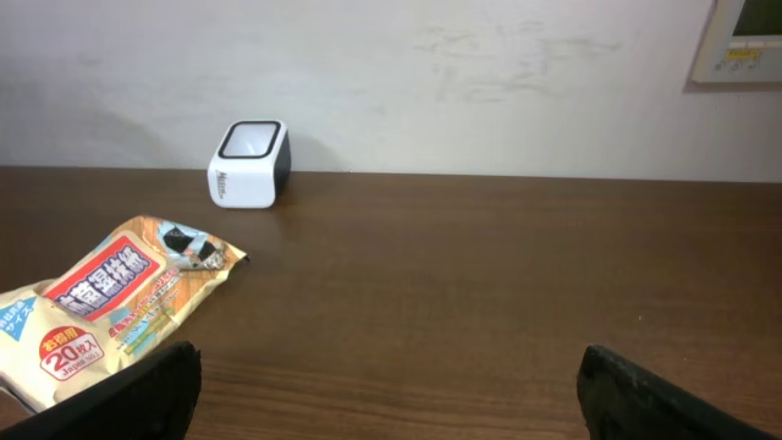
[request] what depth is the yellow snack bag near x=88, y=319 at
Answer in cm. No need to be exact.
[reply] approx. 30 centimetres
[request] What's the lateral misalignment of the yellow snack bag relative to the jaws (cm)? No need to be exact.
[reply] left by 23 centimetres
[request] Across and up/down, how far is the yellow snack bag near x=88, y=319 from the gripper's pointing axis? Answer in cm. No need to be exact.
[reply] left by 23 centimetres, then down by 12 centimetres
